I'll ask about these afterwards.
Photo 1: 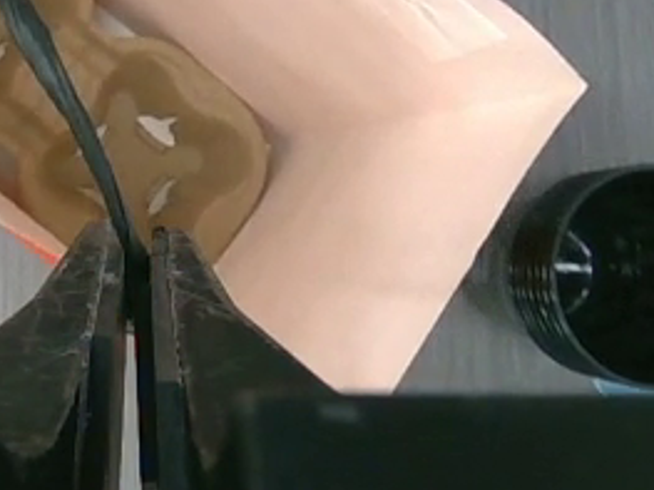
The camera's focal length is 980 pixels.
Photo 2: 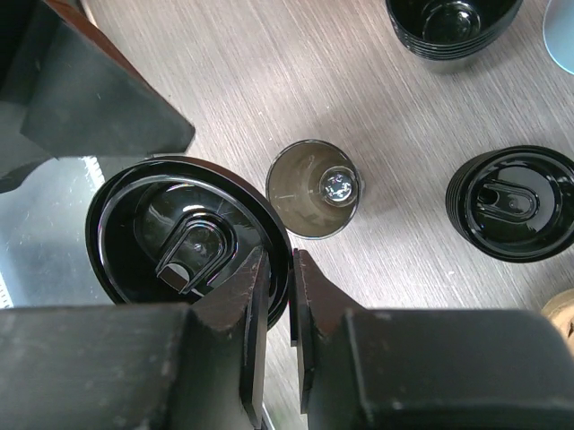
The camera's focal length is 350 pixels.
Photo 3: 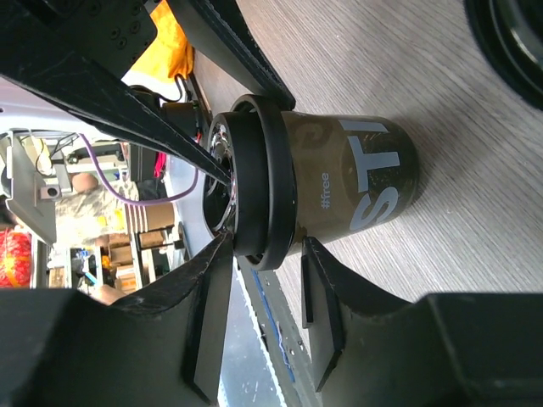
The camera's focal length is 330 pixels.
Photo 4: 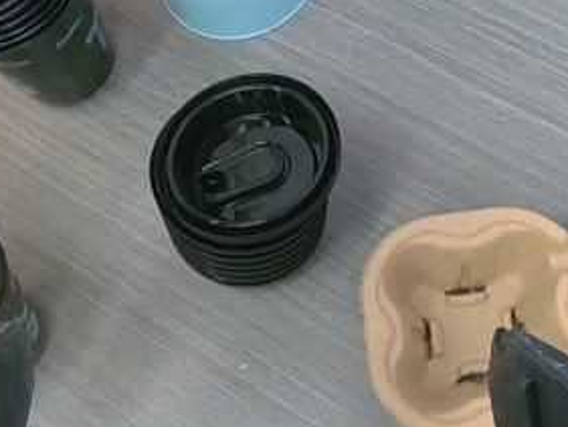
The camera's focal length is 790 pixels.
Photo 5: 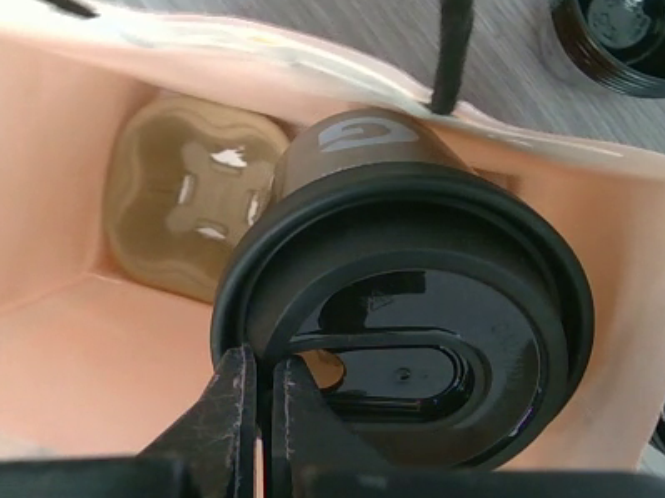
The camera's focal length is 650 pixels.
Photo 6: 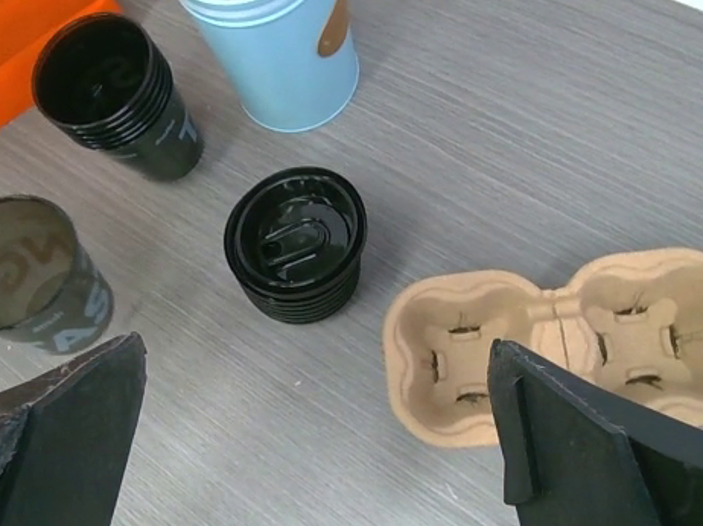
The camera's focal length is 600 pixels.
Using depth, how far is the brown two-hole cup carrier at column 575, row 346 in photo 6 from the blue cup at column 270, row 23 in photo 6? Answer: 27.0 centimeters
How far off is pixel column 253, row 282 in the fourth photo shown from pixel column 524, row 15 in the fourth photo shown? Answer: 23.3 centimeters
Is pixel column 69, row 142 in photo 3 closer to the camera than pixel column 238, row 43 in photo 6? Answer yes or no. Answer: no
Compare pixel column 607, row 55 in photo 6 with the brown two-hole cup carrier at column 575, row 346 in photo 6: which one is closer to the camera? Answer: the brown two-hole cup carrier at column 575, row 346 in photo 6
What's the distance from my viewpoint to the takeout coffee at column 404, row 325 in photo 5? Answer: 13.6 centimeters
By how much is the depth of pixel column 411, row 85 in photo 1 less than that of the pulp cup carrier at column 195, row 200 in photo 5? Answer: 8.9 centimeters
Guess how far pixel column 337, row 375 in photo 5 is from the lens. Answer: 14.2 centimeters
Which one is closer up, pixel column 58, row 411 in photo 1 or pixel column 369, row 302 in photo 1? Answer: pixel column 58, row 411 in photo 1
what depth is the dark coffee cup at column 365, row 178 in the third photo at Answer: 15.7 centimeters
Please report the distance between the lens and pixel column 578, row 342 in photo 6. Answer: 35.8 centimeters
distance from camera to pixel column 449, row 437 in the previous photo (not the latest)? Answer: 14.7 centimeters
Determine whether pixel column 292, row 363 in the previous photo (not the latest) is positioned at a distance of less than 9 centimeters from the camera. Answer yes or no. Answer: no
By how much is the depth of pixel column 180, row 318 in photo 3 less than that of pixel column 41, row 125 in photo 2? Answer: 8.2 centimeters
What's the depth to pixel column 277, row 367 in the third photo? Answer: 41.8 centimeters
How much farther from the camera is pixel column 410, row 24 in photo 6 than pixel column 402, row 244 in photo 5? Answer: 38.4 centimeters
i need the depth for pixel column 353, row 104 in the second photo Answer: 38.1 centimeters
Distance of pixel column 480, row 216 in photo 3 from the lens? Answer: 15.9 centimeters
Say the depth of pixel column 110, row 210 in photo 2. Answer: 14.1 centimeters
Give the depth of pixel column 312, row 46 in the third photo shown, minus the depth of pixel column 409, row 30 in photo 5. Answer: -10.9 centimeters
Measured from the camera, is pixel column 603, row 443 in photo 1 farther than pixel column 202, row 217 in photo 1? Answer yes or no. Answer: no
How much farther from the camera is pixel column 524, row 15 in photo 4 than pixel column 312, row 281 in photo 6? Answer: 13.1 centimeters
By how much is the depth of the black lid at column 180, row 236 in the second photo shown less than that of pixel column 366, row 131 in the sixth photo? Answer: 33.4 centimeters
